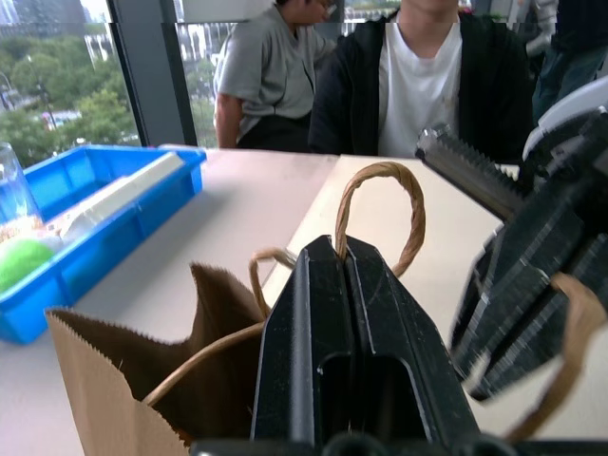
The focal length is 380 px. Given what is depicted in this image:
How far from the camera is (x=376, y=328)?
62 millimetres

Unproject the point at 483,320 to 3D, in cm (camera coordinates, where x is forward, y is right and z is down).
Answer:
(9.0, 4.4, 2.2)

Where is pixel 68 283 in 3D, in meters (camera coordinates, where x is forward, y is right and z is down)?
(0.346, -0.214, 0.049)

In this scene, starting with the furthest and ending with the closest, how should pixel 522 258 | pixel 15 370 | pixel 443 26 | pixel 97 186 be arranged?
pixel 443 26
pixel 97 186
pixel 15 370
pixel 522 258

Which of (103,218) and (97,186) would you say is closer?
(103,218)

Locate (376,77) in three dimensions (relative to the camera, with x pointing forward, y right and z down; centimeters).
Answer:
(83.7, 17.0, -34.4)

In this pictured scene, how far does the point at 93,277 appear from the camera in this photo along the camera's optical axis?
0.378 meters

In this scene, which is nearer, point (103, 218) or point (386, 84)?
point (103, 218)

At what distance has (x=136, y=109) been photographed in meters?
1.192

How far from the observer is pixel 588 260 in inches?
3.72

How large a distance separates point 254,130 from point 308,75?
287 mm

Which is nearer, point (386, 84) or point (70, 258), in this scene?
point (70, 258)

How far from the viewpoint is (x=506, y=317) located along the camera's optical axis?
0.294ft

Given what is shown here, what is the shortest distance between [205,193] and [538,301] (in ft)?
1.704

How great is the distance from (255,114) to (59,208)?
85.1 centimetres

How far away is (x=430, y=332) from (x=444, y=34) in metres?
0.920

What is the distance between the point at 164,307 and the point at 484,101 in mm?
804

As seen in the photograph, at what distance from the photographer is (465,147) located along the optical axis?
14.9 cm

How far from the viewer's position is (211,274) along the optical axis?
0.525ft

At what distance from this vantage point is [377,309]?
0.066 meters

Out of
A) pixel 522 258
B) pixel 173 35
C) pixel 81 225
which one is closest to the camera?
pixel 522 258

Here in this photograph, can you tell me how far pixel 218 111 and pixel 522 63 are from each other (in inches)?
34.46

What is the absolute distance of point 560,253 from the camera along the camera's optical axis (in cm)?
9.5
